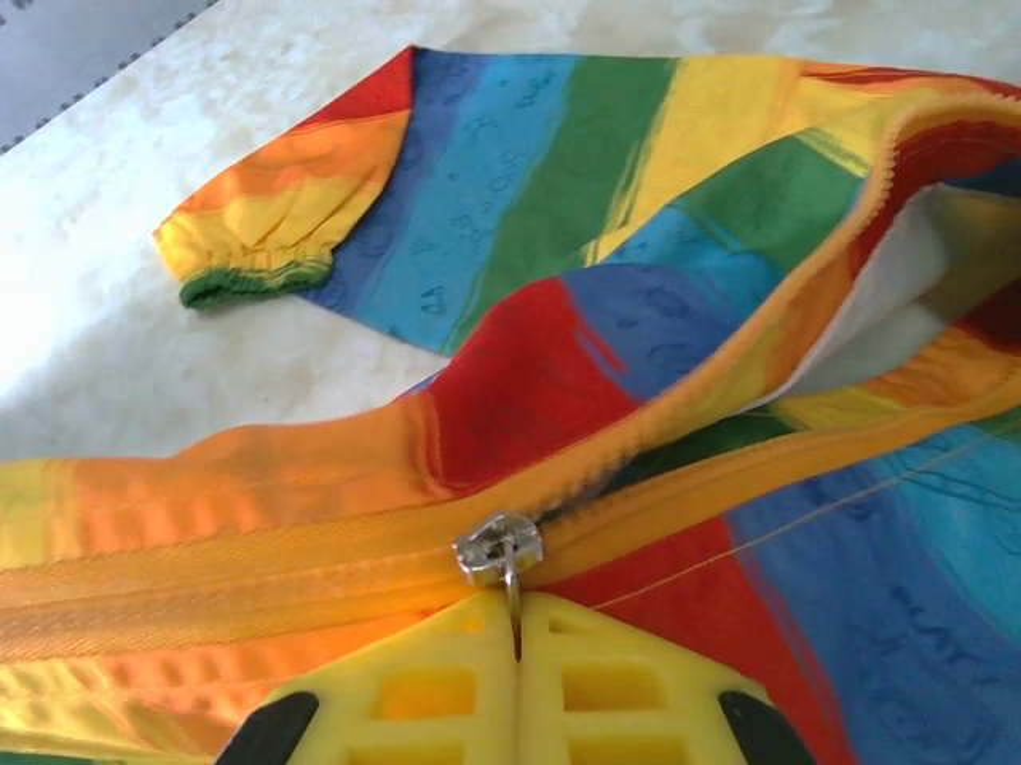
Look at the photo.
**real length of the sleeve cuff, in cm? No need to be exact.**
13 cm

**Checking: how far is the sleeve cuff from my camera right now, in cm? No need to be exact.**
32 cm

